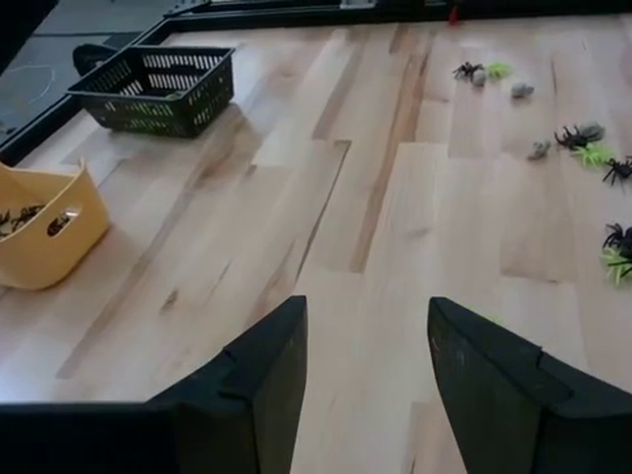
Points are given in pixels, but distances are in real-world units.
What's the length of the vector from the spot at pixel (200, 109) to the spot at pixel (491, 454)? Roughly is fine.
43 cm

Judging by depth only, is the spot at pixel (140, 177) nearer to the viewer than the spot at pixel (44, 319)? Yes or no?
no

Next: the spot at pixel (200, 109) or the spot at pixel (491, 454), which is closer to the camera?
the spot at pixel (491, 454)

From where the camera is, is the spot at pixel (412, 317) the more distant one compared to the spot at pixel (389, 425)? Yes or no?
yes

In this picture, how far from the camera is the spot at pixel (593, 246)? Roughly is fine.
27 cm

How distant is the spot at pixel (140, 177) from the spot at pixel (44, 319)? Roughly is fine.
16 cm

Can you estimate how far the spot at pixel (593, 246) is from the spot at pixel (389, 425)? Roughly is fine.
18 cm

